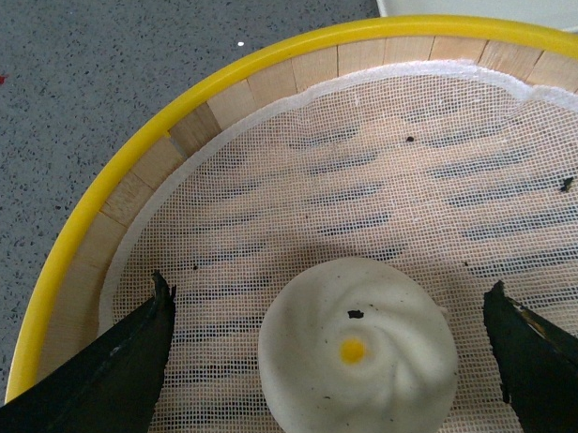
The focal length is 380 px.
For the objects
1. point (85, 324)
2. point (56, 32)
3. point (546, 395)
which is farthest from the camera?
point (56, 32)

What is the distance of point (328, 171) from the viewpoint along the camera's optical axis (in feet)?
0.498

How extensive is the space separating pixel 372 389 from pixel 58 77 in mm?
258

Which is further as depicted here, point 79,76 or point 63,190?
point 79,76

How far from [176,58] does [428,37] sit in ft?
0.505

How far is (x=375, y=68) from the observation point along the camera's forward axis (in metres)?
0.145

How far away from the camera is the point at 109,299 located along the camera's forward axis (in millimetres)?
128

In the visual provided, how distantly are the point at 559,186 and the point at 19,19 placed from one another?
344mm

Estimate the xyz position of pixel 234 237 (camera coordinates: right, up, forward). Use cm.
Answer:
(-2.2, -0.8, 14.7)

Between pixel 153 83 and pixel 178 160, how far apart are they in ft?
0.345

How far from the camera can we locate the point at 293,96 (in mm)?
148

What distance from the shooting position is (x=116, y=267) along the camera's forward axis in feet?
0.432

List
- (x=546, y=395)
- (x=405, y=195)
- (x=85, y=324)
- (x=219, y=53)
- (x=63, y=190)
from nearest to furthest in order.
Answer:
(x=546, y=395)
(x=85, y=324)
(x=405, y=195)
(x=63, y=190)
(x=219, y=53)

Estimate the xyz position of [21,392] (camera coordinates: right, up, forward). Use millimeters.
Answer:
(-71, -47, 98)

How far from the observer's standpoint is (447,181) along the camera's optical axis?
5.67 inches

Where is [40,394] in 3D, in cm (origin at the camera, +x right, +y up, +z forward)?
(-4.2, -3.0, 6.2)

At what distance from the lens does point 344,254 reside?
139mm

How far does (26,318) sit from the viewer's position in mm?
105

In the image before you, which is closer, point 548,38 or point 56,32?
point 548,38

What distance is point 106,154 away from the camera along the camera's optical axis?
207 millimetres

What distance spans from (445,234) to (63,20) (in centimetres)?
28.5

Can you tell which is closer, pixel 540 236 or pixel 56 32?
pixel 540 236

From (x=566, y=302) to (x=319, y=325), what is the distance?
0.087 m
